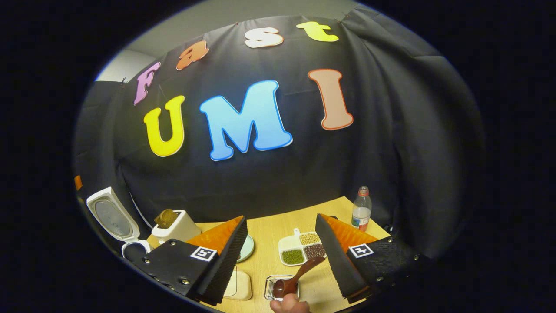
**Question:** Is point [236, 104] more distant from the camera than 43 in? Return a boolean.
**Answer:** false

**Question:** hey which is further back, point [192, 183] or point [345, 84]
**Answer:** point [192, 183]

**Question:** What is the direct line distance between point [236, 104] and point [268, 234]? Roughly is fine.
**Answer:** 23 in

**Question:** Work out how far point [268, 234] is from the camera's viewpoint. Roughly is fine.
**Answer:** 18 in

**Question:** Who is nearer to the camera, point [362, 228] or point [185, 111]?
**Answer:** point [362, 228]

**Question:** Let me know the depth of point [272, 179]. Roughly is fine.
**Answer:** 22 in

